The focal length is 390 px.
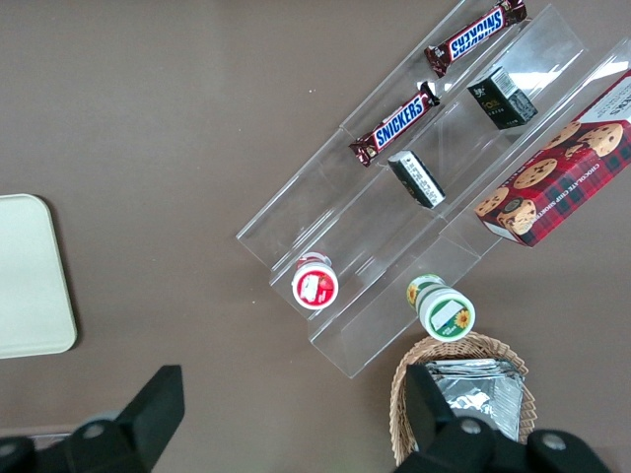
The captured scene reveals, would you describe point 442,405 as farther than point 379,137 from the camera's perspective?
No

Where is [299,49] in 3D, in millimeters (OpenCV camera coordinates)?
(-32, -263, 562)

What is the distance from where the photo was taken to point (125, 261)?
60.8 cm

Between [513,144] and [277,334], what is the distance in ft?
1.451

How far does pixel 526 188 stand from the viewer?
1.214ft

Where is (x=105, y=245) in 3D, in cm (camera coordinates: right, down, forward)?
(-33.2, 1.9, 60.3)

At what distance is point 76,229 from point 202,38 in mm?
339

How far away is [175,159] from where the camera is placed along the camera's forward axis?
22.91 inches

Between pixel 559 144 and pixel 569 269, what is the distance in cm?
31.8

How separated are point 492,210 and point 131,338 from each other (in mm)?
565

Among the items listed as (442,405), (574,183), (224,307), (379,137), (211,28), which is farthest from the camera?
(224,307)

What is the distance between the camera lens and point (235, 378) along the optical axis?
64.3 cm

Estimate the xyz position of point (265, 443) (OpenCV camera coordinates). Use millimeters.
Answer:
(-94, 355, 662)

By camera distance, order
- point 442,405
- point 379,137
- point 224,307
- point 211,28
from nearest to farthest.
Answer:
point 442,405 → point 379,137 → point 211,28 → point 224,307

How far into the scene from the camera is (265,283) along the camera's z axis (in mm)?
621

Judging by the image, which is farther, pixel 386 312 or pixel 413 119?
pixel 386 312

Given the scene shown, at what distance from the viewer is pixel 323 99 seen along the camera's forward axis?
0.575m

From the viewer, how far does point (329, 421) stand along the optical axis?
0.658 meters

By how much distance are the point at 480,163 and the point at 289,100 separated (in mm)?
299

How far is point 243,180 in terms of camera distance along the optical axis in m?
0.591

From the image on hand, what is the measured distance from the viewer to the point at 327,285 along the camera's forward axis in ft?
1.371

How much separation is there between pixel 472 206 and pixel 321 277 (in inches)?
8.45

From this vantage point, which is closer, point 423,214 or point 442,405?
point 442,405
